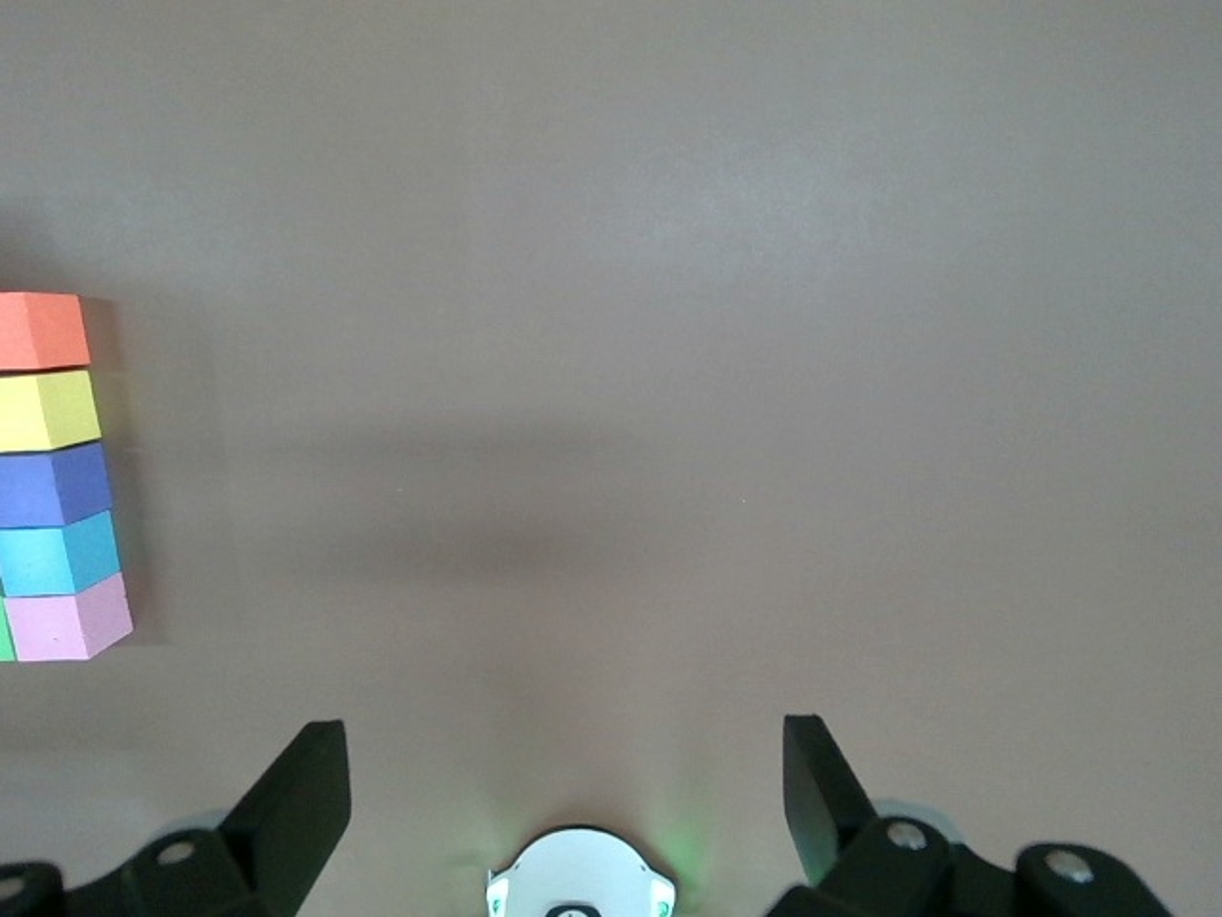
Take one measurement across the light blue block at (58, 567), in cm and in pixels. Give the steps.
Real size ≈ 5.6 cm
Endpoints: (52, 528), (63, 592)
Size in pixels = √((63 - 52)² + (592 - 528)²) = 65 px
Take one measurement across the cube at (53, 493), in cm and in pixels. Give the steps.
Real size ≈ 6.2 cm
Endpoints: (48, 452), (58, 526)
Size in pixels = √((58 - 48)² + (526 - 452)²) = 75 px
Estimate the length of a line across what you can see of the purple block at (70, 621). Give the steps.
Real size ≈ 5.6 cm
Endpoints: (65, 597), (79, 659)
Size in pixels = √((79 - 65)² + (659 - 597)²) = 64 px
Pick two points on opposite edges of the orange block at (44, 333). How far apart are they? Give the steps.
Real size ≈ 6.1 cm
Endpoints: (44, 293), (44, 367)
Size in pixels = 367 - 293 = 74 px
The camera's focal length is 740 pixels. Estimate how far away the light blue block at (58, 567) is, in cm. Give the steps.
Depth = focal length · real size / size in pixels = 740 · 5.6 / 65 = 63.8 cm
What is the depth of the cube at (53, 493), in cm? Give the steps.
Depth = focal length · real size / size in pixels = 740 · 6.2 / 75 = 61.2 cm
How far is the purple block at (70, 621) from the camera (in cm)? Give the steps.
Depth = focal length · real size / size in pixels = 740 · 5.6 / 64 = 64.8 cm
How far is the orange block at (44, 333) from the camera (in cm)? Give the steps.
Depth = focal length · real size / size in pixels = 740 · 6.1 / 74 = 61.0 cm
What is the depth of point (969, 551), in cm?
66.6
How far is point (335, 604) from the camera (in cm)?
68.8
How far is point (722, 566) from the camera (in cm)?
67.4
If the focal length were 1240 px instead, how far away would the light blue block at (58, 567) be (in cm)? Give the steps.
Depth = focal length · real size / size in pixels = 1240 · 5.6 / 65 = 106.8 cm
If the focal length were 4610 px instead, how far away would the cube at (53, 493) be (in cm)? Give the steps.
Depth = focal length · real size / size in pixels = 4610 · 6.2 / 75 = 381.1 cm
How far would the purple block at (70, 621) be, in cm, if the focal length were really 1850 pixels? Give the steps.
Depth = focal length · real size / size in pixels = 1850 · 5.6 / 64 = 161.9 cm
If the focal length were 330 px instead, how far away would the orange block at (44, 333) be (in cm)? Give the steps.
Depth = focal length · real size / size in pixels = 330 · 6.1 / 74 = 27.2 cm
